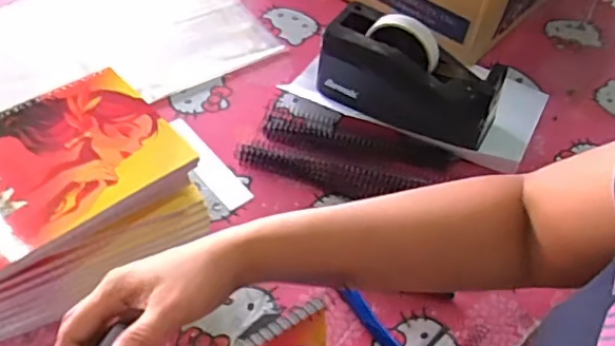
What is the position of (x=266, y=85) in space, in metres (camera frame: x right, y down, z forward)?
(-0.050, -0.105, 0.729)

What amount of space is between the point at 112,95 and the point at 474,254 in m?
0.35

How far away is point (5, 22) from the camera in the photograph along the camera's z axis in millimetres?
751

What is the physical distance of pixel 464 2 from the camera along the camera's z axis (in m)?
0.73

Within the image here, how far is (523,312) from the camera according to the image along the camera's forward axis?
1.815 ft

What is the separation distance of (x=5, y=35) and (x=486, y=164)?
1.925ft

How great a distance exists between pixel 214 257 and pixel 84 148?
204mm

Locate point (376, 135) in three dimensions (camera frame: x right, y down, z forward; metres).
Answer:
(0.076, -0.041, 0.665)

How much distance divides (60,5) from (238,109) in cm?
28.6

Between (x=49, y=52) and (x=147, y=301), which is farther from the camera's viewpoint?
(x=49, y=52)

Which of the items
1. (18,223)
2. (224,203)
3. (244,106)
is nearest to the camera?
(18,223)

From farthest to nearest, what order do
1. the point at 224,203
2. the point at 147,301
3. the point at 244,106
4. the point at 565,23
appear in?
1. the point at 565,23
2. the point at 244,106
3. the point at 224,203
4. the point at 147,301

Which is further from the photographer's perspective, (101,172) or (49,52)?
(49,52)

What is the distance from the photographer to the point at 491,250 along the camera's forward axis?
397 mm

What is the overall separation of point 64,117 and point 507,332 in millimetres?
437

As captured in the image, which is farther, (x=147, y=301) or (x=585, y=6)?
(x=585, y=6)

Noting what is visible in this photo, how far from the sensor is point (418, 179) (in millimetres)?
642

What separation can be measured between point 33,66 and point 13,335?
34.4cm

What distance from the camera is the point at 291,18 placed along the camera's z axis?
0.82 m

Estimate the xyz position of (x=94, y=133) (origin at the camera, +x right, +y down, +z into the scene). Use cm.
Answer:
(-18.3, -3.4, 52.2)

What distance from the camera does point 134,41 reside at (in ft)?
2.49

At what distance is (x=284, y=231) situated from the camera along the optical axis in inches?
15.19

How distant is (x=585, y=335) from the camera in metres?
0.27
